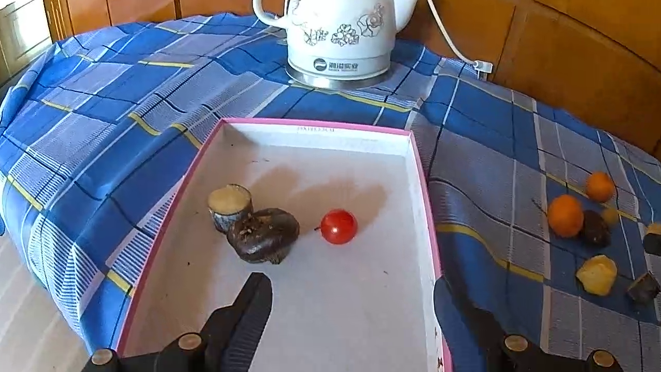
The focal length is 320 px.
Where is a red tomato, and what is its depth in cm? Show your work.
Pixel: (338, 226)
Edges: (320, 226), (357, 226)
Apparent size = 357 - 320 = 37 px
Physical size: about 2.6 cm
Depth = focal length * physical size / apparent size = 320 * 2.6 / 37 = 22.5 cm
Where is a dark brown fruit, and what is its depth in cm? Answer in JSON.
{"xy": [594, 231], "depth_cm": 25.1}
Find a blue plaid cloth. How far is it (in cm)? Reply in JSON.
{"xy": [110, 191], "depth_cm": 21.8}
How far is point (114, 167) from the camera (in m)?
0.269
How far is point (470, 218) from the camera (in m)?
0.247
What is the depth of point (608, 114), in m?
0.444
